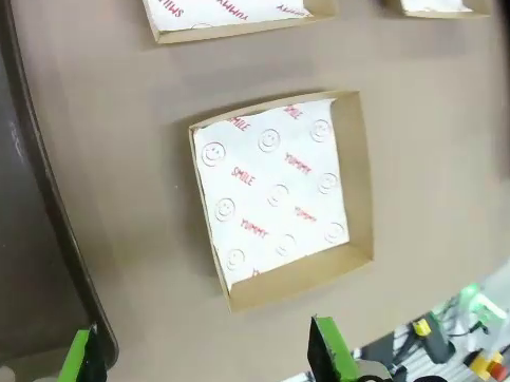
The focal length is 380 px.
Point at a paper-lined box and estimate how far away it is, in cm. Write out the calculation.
Position in the image: (281, 165)
Edge pixels: (205, 215), (370, 181)
Span in the image = sqrt((370 - 205)**2 + (215 - 181)**2) = 168 px
Actual span ~ 13.3 cm
Distance from the camera = focal length * actual span / span in the image = 380 * 13.3 / 168 = 30.1 cm
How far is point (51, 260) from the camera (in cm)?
26.2
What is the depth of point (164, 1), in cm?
23.1
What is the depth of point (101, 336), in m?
0.27
